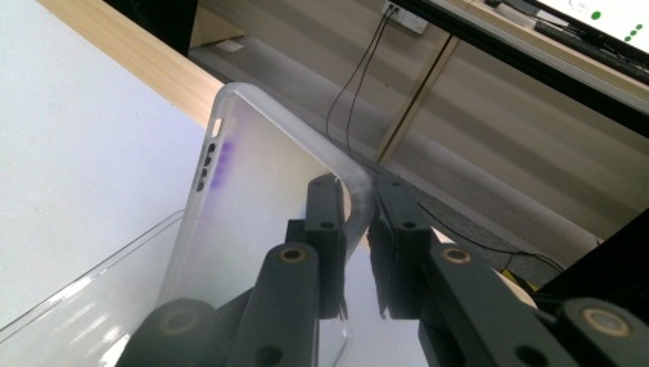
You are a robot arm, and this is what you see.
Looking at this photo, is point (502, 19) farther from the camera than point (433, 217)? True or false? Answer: False.
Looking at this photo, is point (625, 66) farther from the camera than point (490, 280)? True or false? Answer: True.
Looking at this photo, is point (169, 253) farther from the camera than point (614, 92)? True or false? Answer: False.
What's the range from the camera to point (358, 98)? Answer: 144.6 centimetres.
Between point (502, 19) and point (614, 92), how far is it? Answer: 41.8 centimetres.
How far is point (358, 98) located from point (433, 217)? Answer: 62.3 centimetres.
